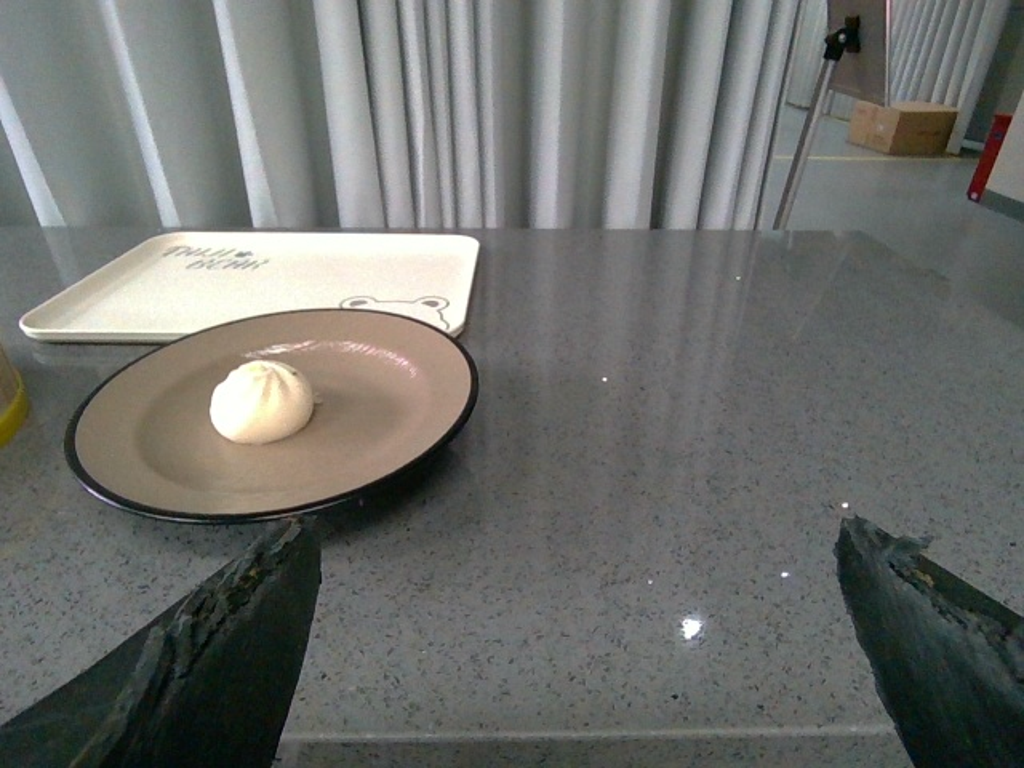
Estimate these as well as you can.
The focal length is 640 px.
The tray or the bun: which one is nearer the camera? The bun is closest.
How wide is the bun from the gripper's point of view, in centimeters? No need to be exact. Close to 6 centimeters.
